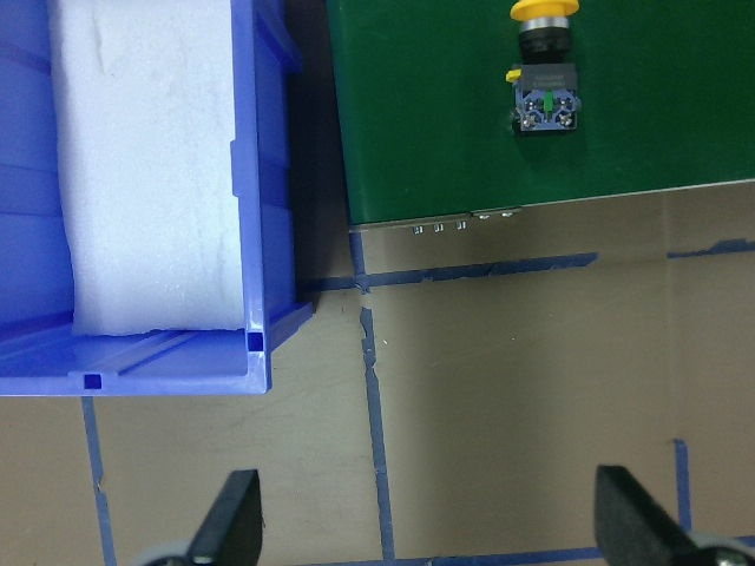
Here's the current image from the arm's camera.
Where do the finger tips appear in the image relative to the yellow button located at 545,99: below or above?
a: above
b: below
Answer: b: below
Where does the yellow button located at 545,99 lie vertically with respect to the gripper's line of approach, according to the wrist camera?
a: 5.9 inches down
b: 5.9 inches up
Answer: b: 5.9 inches up
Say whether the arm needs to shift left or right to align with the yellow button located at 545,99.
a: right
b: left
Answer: a: right
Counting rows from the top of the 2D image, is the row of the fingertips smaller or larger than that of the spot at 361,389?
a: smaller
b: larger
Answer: b: larger
